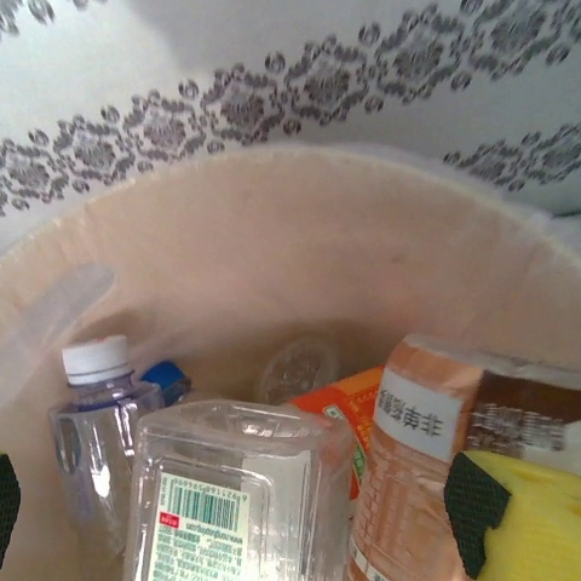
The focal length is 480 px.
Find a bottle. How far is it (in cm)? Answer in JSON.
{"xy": [93, 426], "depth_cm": 22.0}
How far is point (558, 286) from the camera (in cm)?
14.2
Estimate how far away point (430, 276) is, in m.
0.201
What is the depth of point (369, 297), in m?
0.241
